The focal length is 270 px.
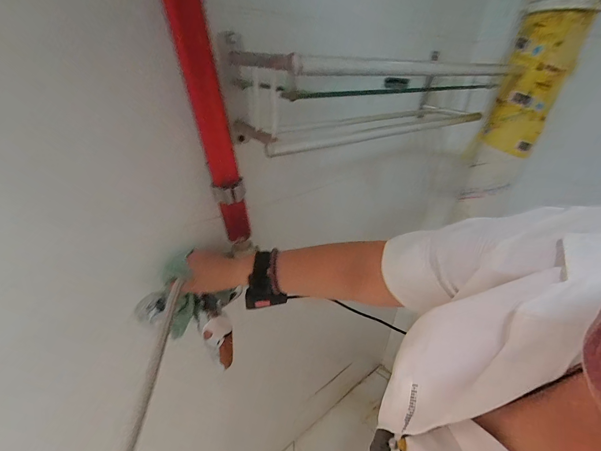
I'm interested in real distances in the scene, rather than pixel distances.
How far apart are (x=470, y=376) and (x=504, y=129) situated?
0.638 meters

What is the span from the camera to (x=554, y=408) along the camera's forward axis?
0.173m

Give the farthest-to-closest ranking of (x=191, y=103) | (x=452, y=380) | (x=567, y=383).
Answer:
(x=191, y=103)
(x=452, y=380)
(x=567, y=383)

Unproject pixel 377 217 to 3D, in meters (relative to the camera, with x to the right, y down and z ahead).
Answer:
(0.301, -0.031, 1.042)

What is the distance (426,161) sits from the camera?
821 millimetres

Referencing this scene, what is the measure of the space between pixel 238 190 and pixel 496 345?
35.5 cm

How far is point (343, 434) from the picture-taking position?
1.331 meters

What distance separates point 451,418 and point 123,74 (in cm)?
48.6

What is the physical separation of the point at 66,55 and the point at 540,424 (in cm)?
54.1

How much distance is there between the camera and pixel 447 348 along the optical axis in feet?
0.832

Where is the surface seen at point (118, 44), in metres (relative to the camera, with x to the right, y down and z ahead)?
(-0.209, -0.208, 0.308)

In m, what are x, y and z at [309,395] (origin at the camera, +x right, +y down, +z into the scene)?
(0.048, 0.879, 1.387)

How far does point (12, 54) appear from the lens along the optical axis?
0.917 feet

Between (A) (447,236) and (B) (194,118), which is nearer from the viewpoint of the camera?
(A) (447,236)

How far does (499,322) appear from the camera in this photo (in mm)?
223

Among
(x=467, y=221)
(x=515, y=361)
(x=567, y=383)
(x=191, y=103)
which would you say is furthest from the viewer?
(x=191, y=103)

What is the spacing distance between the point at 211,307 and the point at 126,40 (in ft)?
1.285

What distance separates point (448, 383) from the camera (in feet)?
0.773

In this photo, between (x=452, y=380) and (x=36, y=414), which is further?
(x=36, y=414)

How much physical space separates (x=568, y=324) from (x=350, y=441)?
1.501 meters

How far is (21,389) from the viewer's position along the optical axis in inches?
15.78

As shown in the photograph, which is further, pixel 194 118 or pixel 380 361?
pixel 380 361

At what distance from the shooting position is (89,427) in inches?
18.40
